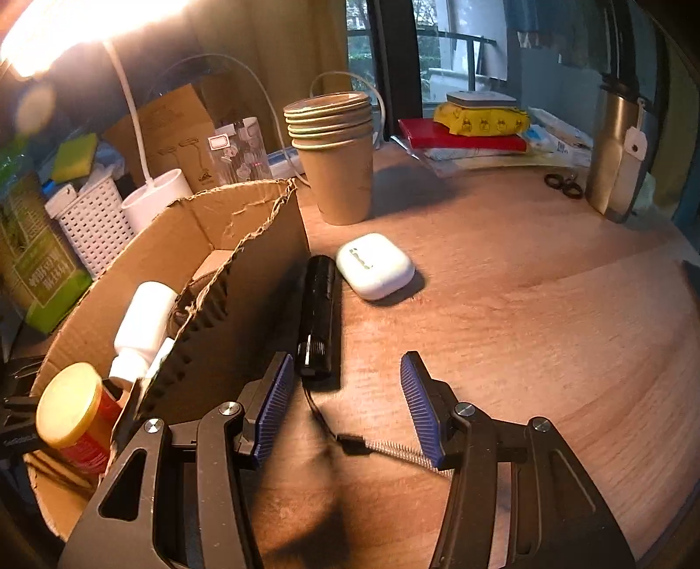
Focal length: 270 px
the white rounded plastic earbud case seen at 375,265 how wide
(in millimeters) 42 mm.
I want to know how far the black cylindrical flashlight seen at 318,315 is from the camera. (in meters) 0.157 m.
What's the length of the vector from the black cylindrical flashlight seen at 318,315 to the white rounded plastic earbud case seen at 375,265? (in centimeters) 4.9 cm.
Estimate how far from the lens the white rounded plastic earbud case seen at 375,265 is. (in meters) 0.173 m.
